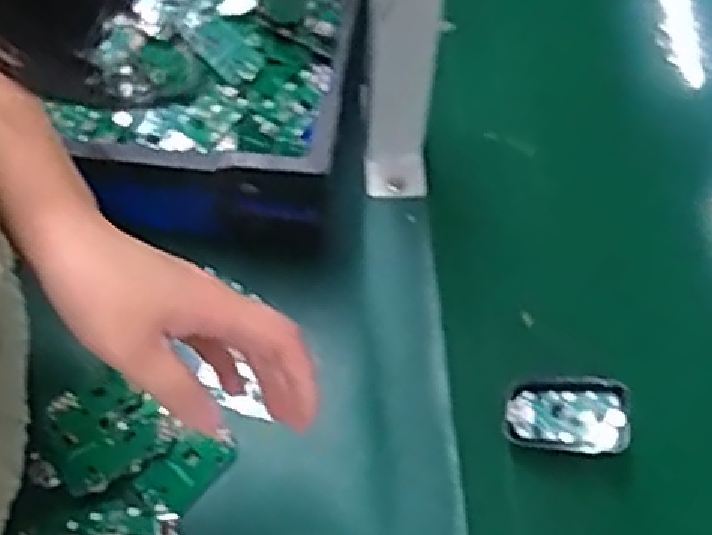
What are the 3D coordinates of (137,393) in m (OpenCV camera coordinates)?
(-0.137, 0.079, 0.584)

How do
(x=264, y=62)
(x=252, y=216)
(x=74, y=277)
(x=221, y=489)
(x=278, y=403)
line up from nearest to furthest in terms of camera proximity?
1. (x=74, y=277)
2. (x=278, y=403)
3. (x=221, y=489)
4. (x=252, y=216)
5. (x=264, y=62)

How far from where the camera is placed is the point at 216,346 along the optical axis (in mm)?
459

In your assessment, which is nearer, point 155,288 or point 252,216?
point 155,288

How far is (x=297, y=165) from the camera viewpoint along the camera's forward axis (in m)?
0.563

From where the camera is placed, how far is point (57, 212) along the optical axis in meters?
0.385

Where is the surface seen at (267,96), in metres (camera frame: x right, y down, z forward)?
(-0.063, -0.121, 0.674)

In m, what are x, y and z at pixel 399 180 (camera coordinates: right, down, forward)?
(0.031, -0.061, 0.674)

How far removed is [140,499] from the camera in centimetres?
54.6

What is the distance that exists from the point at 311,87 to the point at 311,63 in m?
0.021

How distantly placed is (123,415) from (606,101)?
558 millimetres

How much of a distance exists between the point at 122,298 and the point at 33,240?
4.3 centimetres

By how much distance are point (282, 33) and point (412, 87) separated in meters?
0.132

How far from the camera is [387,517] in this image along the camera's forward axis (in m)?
0.558

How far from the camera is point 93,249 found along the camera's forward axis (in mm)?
387

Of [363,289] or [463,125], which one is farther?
[463,125]

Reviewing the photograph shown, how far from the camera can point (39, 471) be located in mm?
553

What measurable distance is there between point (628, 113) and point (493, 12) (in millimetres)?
157

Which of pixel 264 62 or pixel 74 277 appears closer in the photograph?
pixel 74 277

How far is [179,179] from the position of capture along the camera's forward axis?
0.579 meters

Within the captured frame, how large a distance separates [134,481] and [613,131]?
0.563 m

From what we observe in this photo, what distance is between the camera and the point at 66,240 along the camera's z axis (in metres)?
0.383

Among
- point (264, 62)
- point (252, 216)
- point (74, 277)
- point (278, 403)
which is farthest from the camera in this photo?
point (264, 62)
